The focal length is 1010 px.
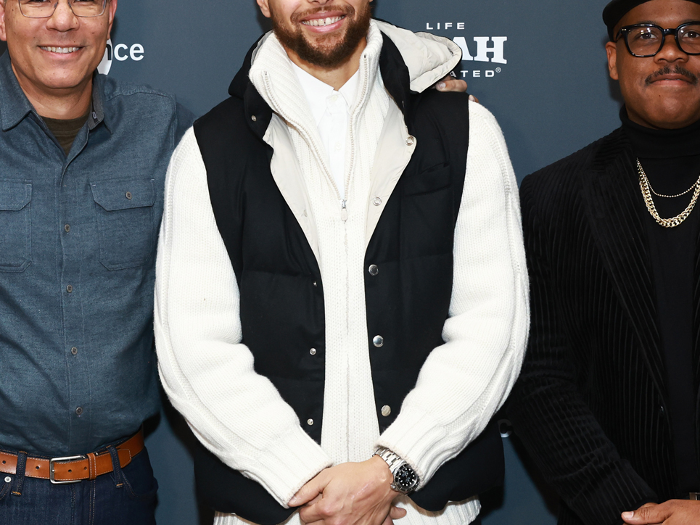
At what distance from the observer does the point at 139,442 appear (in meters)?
2.30

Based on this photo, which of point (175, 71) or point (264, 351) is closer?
point (264, 351)

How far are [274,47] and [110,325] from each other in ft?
2.28

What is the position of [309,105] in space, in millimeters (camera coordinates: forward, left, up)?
(2129, 87, 331)

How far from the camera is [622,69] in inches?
90.3

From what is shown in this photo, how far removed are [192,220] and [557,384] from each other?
855mm

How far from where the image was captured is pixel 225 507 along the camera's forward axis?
81.1 inches

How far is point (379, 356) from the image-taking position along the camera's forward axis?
205 centimetres

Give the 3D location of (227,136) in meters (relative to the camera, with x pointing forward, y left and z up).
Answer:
(2.10, 0.26, 0.26)

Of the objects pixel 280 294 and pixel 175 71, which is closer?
pixel 280 294

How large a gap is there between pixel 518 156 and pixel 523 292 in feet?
2.46

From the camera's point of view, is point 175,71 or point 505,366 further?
point 175,71

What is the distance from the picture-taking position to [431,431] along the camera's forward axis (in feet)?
6.44

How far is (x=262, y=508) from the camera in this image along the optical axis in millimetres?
2018

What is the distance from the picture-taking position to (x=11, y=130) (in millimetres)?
2139

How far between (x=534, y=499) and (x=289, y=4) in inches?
60.8

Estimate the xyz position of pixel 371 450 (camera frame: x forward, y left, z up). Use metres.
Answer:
(2.06, -0.04, -0.38)

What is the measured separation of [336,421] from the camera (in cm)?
204

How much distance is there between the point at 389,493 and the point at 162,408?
0.92 m

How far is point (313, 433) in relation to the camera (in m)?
2.03

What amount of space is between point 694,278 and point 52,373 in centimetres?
135
